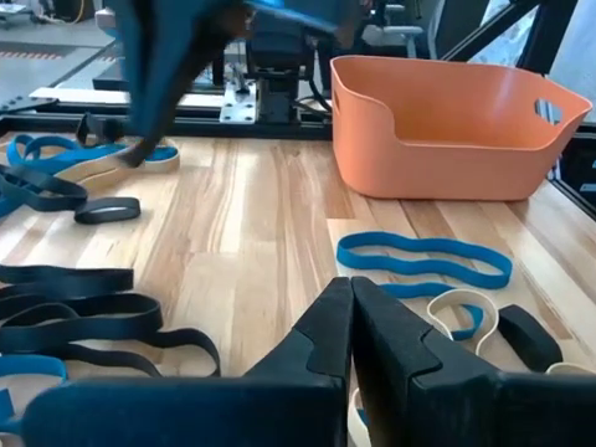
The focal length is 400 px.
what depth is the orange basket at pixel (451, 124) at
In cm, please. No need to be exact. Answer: 58
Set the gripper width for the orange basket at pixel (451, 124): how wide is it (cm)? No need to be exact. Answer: 25
